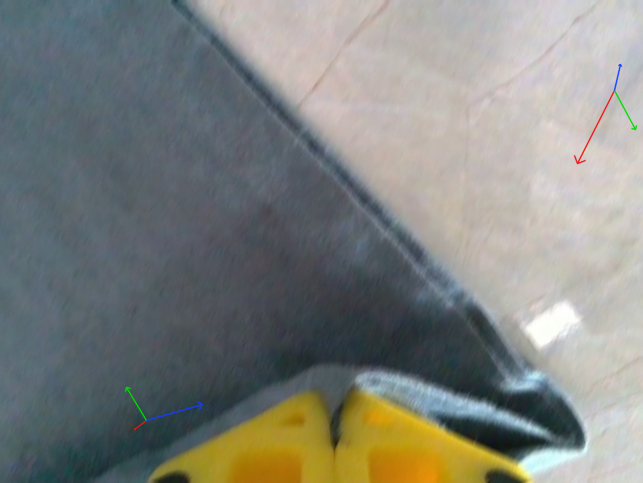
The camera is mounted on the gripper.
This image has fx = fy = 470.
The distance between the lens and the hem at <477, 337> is 13.7 cm.
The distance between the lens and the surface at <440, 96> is 11.6 cm.
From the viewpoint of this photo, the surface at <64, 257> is 16.3 cm away.
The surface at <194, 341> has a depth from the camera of 16.6 cm.
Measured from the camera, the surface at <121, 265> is 15.9 cm away.
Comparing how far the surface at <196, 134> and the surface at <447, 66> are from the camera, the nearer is the surface at <447, 66>.
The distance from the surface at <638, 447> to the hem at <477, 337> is 6.3 cm.
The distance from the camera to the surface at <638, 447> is 14.3 cm.
